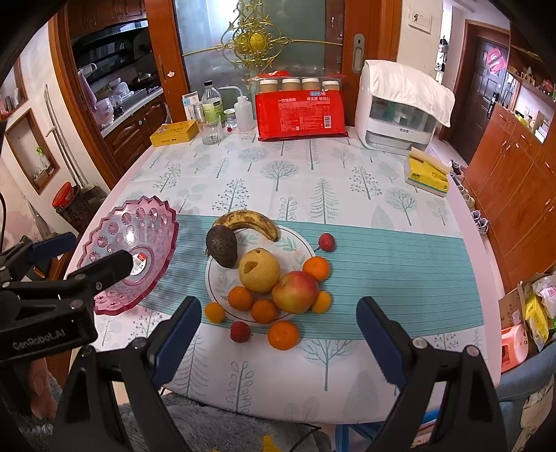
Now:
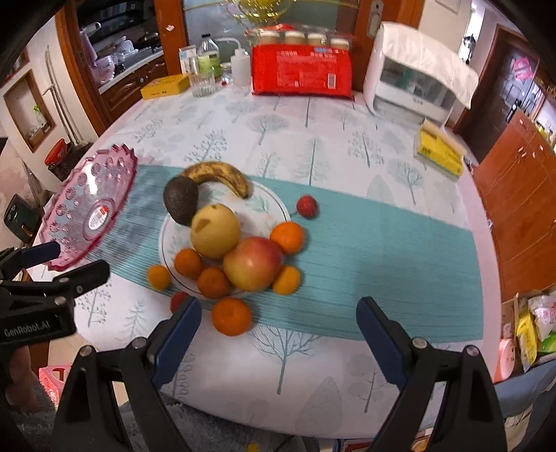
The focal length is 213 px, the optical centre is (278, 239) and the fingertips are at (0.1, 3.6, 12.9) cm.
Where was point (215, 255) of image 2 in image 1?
[265, 289]
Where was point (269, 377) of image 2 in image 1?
[317, 378]
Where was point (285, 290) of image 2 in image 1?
[321, 309]
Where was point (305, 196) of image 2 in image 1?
[324, 233]
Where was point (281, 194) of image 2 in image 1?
[304, 234]
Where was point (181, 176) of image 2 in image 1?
[218, 225]
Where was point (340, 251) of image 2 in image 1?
[357, 273]
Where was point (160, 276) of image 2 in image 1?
[216, 312]
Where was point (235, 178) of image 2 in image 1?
[265, 224]
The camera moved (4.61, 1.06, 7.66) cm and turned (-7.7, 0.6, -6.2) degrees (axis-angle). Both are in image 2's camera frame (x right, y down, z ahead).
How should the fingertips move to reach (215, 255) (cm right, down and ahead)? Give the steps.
Match in image 1: (265, 289)
Lens distortion: small
Corrected for the turn = (265, 289) rotated by (7.7, -0.6, 6.2) degrees = (259, 258)
Shift in x = 259 − 215 = 44 px
Pixels from centre = 259 − 278 = -19 px
Depth = (focal length × move right − pixels from centre × move ahead) / shift = (213 × 4.61 − (-19) × 7.66) / 44 = (981.93 − (-145.54)) / 44 = 1127.47 / 44 = 25.6 cm
Right of the camera ≈ -7.9 cm
Down from the camera ≈ 1.9 cm
From the fingertips = (right, down, depth) − fingertips = (-7.9, 1.9, 25.6) − (0.1, 3.6, 12.9) = (-8.0, -1.7, 12.7) cm
Would the fingertips close on that exact spot? no
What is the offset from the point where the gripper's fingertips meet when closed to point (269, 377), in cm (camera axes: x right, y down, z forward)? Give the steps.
Match in image 1: (317, 378)
Lens distortion: too large to triangulate
Estimated depth ≈ 21.8 cm
Right of the camera ≈ -1.2 cm
Down from the camera ≈ 16.7 cm
From the fingertips = (right, down, depth) − fingertips = (-1.2, 16.7, 21.8) − (0.1, 3.6, 12.9) = (-1.3, 13.1, 8.9) cm
Would the fingertips close on that exact spot? no
